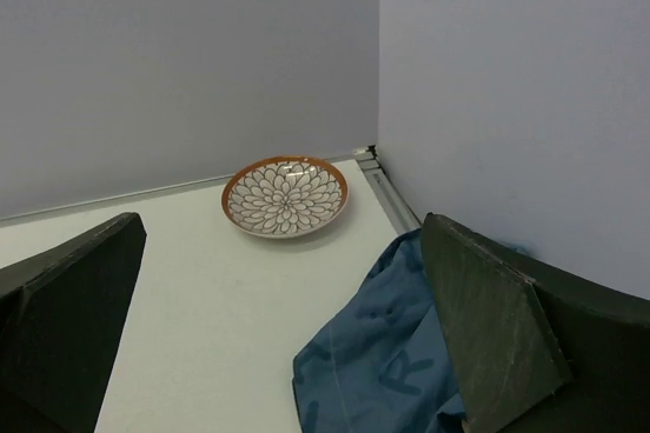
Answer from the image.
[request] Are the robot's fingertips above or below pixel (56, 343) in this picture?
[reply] Above.
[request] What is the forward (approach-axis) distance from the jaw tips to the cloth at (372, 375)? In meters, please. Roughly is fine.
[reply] 0.07 m.
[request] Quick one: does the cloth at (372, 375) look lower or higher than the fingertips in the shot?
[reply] Lower.
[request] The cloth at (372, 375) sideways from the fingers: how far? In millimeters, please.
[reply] Right: 104 mm.
